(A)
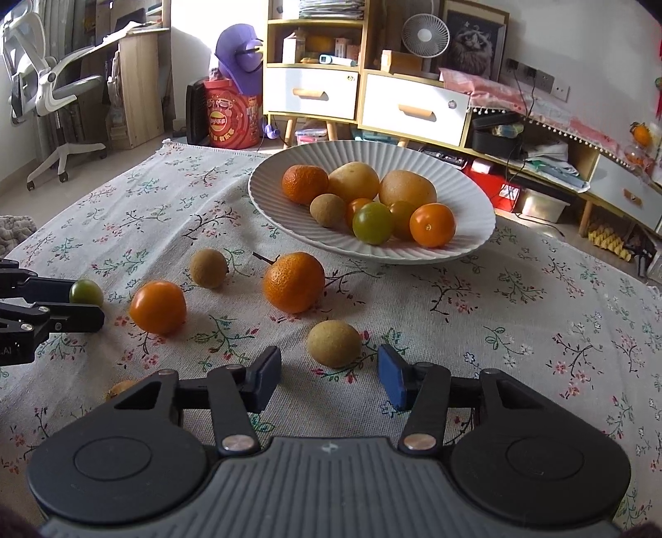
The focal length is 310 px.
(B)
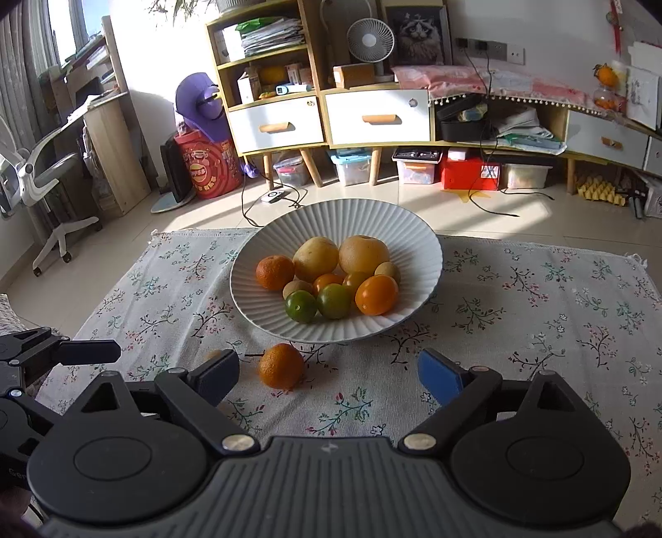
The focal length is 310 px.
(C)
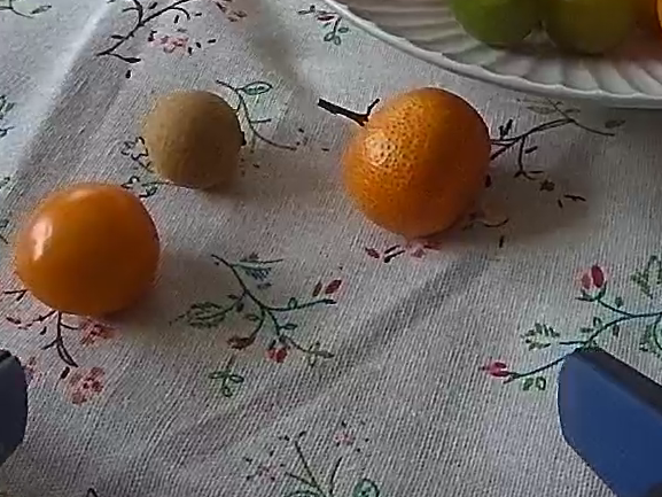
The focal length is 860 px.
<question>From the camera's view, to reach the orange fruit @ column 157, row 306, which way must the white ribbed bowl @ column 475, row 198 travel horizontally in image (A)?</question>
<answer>left</answer>
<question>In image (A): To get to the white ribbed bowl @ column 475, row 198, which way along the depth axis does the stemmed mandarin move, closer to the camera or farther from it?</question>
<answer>farther</answer>
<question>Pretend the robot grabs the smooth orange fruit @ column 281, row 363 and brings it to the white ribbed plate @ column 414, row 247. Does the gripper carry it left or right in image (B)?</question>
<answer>right</answer>
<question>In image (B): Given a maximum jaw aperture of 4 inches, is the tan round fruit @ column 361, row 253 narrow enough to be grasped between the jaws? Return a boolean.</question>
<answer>true</answer>
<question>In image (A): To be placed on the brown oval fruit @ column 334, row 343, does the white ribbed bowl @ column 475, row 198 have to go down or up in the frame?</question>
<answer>down</answer>
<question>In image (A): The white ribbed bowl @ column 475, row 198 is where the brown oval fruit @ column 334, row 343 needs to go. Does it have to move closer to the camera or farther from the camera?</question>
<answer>farther</answer>
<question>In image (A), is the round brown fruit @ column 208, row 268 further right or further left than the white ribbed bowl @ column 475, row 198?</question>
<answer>left</answer>
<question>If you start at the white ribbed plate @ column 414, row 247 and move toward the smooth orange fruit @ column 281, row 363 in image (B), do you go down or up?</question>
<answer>down</answer>
